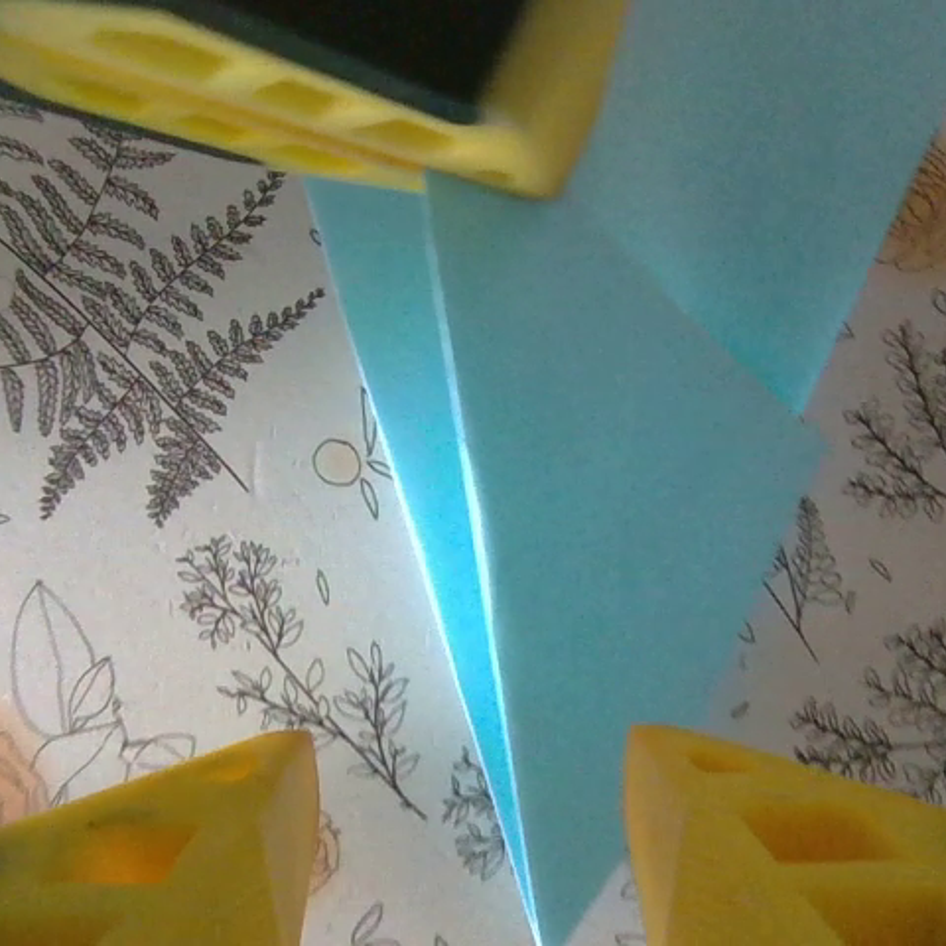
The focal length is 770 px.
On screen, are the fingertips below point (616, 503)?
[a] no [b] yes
[b] yes
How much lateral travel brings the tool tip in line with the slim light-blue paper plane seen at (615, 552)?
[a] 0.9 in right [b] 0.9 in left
[a] 0.9 in right
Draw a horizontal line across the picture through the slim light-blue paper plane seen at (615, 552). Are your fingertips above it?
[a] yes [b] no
[b] no
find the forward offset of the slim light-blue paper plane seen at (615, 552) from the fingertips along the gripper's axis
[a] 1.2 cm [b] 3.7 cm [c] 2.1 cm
[b] 3.7 cm
